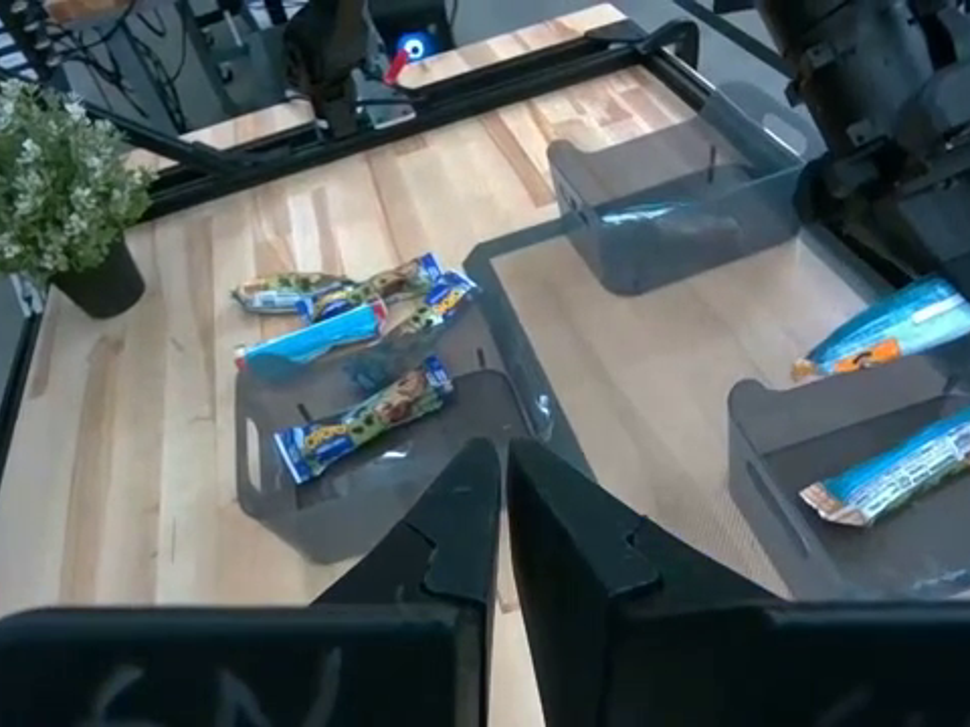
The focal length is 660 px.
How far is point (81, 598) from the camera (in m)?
0.453
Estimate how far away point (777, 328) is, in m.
0.493
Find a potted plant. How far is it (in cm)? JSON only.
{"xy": [21, 188], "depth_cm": 51.0}
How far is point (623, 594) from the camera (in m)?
0.060
